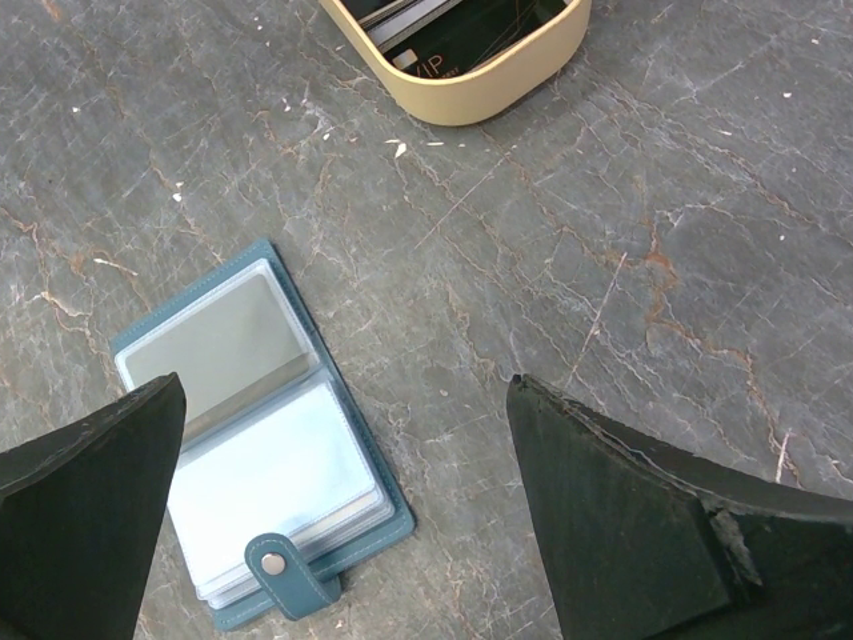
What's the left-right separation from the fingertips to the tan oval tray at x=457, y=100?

Right by 4.8 cm

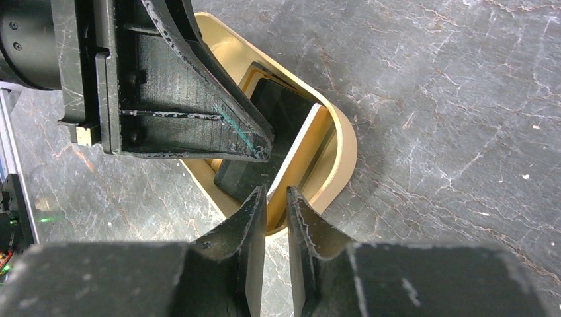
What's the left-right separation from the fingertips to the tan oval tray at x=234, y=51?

Left by 3.8 cm

